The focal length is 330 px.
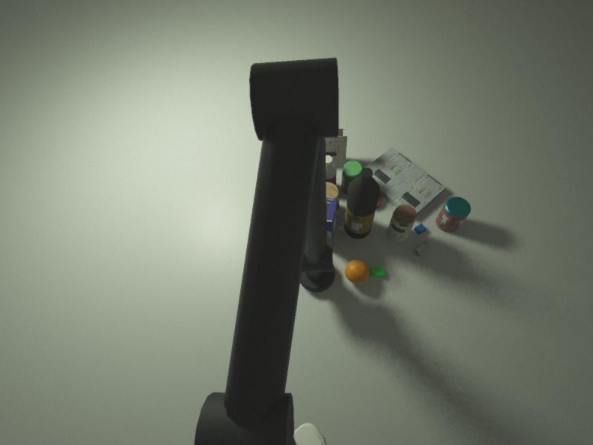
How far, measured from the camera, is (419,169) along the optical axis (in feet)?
3.845

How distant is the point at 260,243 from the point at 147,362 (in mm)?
828

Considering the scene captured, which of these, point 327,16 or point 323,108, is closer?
point 323,108

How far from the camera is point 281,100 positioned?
1.179ft

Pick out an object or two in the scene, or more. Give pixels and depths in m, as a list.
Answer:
- can (453, 214): 0.991 m
- bottle (361, 204): 0.904 m
- book (404, 181): 1.156 m
- jar (350, 174): 1.075 m

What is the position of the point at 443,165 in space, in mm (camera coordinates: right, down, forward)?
(539, -208, 1205)

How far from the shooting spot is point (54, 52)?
174.5 cm

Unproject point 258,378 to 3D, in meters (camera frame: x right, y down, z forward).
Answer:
(-0.040, 0.165, 0.351)

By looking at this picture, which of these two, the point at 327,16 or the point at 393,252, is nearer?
the point at 393,252

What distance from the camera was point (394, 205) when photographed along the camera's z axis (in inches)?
45.01

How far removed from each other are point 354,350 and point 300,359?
0.156 meters

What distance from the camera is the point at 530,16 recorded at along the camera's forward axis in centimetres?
154.7

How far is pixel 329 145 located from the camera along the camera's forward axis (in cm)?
114.4

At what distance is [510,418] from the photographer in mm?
833

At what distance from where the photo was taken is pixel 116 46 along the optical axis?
5.650ft

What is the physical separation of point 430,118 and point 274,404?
49.63 inches

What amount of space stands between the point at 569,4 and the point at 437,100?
3.010 feet
